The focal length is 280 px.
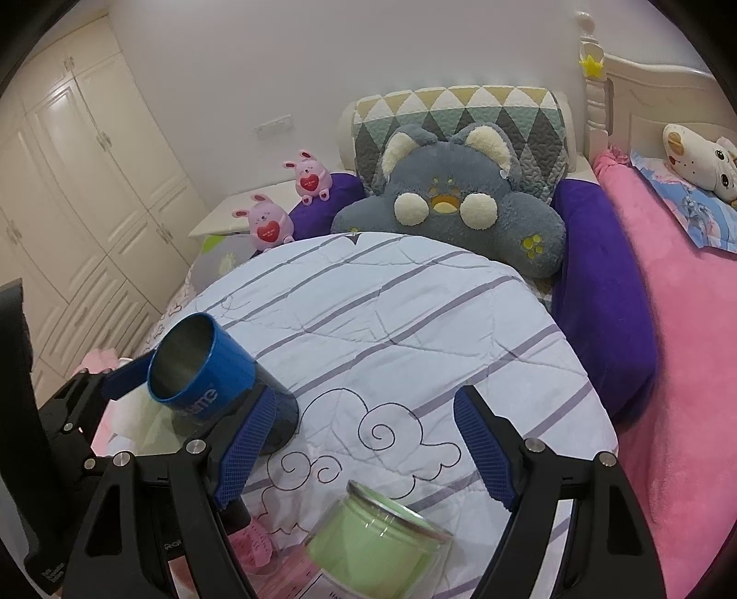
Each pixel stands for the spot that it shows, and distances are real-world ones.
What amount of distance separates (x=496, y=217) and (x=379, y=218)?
0.309 metres

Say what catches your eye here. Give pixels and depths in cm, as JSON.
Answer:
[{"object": "green jar", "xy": [378, 539], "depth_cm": 9.7}]

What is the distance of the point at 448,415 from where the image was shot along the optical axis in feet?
0.602

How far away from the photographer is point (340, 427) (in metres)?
0.203

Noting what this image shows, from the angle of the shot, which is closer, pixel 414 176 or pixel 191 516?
pixel 191 516

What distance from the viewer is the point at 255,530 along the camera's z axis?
154 mm

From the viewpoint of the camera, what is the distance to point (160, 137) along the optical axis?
126.7 centimetres

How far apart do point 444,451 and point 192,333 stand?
0.187 metres

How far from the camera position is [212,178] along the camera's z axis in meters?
1.499

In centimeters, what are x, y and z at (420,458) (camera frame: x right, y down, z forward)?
(3.8, 9.5, 17.1)

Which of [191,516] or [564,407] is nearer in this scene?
[191,516]

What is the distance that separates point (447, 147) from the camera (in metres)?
0.614

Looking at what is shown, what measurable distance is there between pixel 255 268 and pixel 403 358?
0.261 meters

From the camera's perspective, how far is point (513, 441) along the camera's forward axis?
0.074 metres

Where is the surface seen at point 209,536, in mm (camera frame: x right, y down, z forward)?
(-34, 48, 41)

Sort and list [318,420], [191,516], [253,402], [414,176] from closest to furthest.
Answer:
[191,516]
[253,402]
[318,420]
[414,176]

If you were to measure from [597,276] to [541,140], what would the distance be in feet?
1.499

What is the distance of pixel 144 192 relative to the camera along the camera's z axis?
1.300 metres
